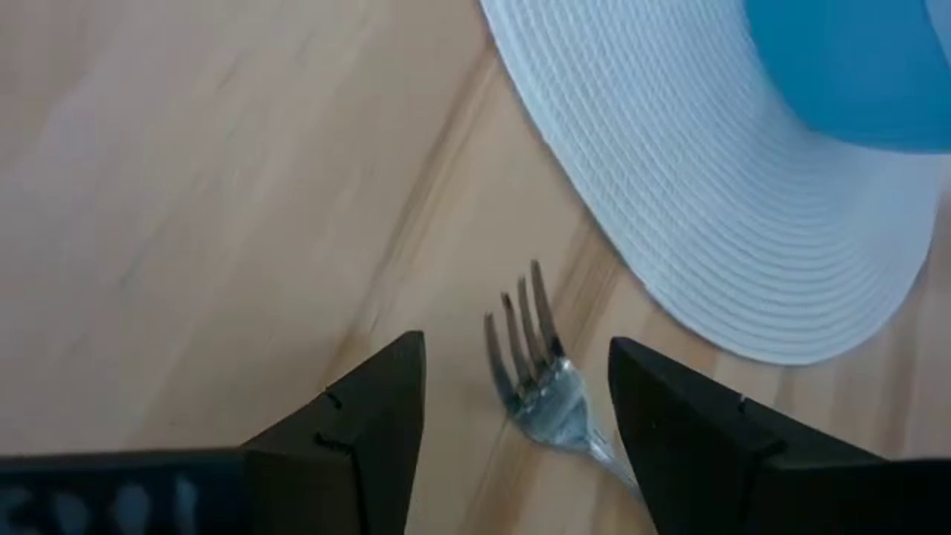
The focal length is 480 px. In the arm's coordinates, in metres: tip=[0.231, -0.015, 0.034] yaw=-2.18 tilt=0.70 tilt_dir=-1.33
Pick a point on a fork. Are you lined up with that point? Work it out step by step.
Fork: at (531, 373)
Going straight down, the gripper lands at: (454, 358)
Error right in the image ≈ 0.027 m
Error up in the image ≈ -0.006 m
Image right, in the arm's axes = (cos(yaw), sin(yaw)) = (cos(-2.18), sin(-2.18)) = (-0.572, -0.820)
Image up, in the arm's axes = (-sin(yaw), cos(yaw)) = (0.820, -0.572)
Move = error right × image right + error up × image up = 0.027 × (-0.572, -0.820) + (-0.006) × (0.820, -0.572) = (-0.020, -0.019) m
Goal = tip + move = (0.231, -0.015) + (-0.020, -0.019) = (0.211, -0.034) m
Distance to move = √((-0.020)² + (-0.019)²) = 0.028 m
Lined up (within 0.02 m)? 0.028 ≥ 0.02, so no
